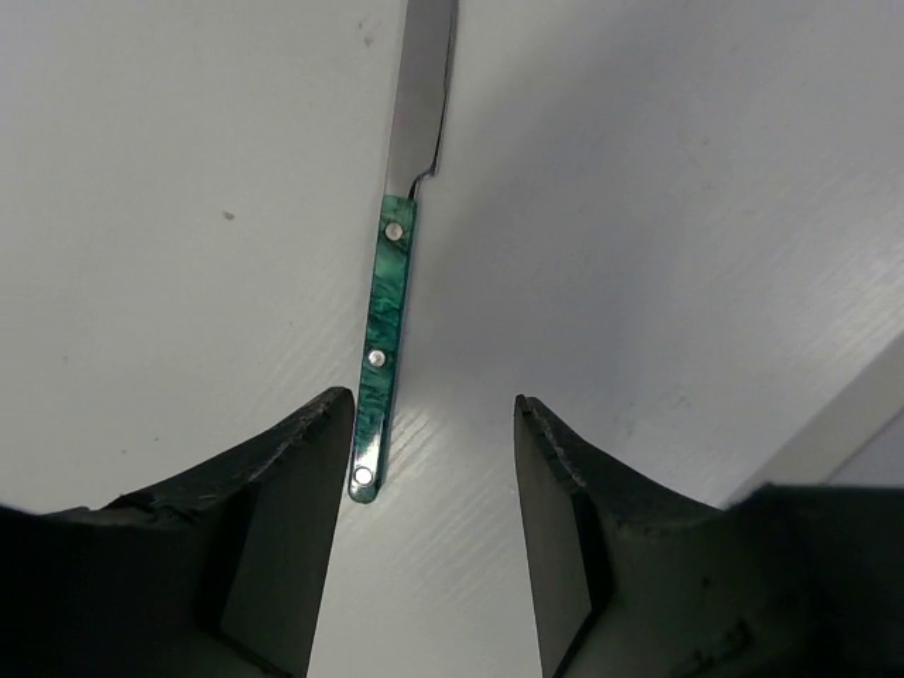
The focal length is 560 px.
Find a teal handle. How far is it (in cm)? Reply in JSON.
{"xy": [400, 211], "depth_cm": 19.6}
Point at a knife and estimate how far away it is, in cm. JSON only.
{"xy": [431, 20], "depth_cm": 19.0}
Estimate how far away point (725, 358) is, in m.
0.20
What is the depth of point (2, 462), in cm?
23.3
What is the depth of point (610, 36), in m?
0.19
